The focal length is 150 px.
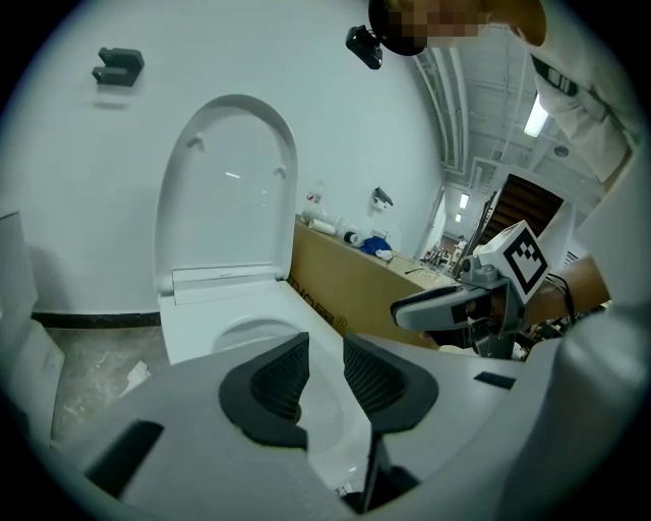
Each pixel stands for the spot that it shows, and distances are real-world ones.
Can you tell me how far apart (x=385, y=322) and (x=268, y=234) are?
424 millimetres

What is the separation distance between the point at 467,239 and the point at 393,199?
4.473 m

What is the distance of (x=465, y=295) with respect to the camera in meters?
0.115

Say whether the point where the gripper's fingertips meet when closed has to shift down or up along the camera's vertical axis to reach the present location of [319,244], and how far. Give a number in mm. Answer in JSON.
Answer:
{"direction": "up", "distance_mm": 99}

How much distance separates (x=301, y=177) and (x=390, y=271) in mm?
656

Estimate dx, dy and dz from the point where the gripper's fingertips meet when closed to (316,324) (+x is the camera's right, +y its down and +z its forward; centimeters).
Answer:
(-2.9, 12.1, 28.4)

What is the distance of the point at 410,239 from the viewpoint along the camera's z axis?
2.625 meters

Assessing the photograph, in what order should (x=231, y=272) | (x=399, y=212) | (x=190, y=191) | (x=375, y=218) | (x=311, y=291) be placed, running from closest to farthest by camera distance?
(x=190, y=191) → (x=231, y=272) → (x=311, y=291) → (x=375, y=218) → (x=399, y=212)

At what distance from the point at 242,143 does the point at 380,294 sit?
53.5 centimetres

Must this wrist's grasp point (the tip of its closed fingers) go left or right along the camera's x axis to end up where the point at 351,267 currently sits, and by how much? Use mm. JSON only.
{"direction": "right", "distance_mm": 63}

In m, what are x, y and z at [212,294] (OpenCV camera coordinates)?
(-0.279, 0.088, 0.328)

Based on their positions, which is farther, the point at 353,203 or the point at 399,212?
the point at 399,212

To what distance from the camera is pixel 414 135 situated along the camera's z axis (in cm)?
131.3

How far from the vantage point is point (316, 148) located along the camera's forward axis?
0.712 meters

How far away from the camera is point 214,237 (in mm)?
355

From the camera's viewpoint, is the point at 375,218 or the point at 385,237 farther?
the point at 375,218

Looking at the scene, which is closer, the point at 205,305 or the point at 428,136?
the point at 205,305

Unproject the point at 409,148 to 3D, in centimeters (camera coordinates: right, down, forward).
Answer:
(92.0, -121.2, 134.0)

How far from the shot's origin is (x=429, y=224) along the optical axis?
11.099 ft

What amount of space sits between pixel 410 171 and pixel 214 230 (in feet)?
6.680

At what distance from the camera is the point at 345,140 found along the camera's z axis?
80.4 centimetres

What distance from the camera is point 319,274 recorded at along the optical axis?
47.3 cm

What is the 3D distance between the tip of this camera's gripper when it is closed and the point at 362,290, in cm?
28.6

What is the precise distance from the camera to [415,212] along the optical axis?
2.245 m

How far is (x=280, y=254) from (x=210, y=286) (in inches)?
9.61

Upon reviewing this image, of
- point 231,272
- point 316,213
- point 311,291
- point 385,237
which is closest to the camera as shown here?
point 231,272

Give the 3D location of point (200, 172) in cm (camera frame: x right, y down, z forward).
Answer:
(-29.7, -20.8, 28.1)
